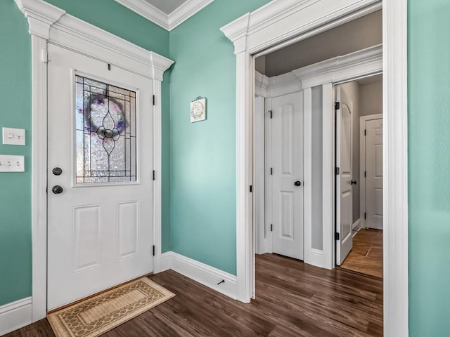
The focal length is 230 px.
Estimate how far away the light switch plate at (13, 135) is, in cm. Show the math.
Opposite edges: (2, 136), (25, 136)
True size ≈ 16.4 cm
Size in pixels = 25 - 2 = 23 px
Distance from the camera = focal length × true size / size in pixels = 230 × 16.4 / 23 = 164.0 cm
